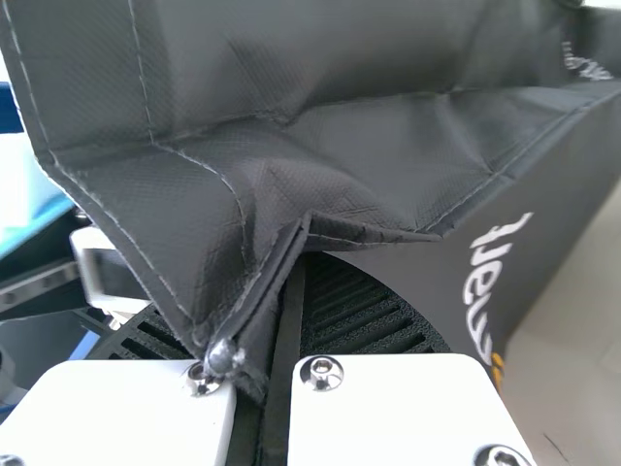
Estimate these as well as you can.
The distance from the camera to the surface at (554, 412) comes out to 0.29 m.
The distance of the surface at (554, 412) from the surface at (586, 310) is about 0.09 m.
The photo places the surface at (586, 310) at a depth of 0.31 m.
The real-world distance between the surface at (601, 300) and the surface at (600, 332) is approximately 0.03 m.
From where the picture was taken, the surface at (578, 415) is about 0.28 m away.
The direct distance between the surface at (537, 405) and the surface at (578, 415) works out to 0.03 m.
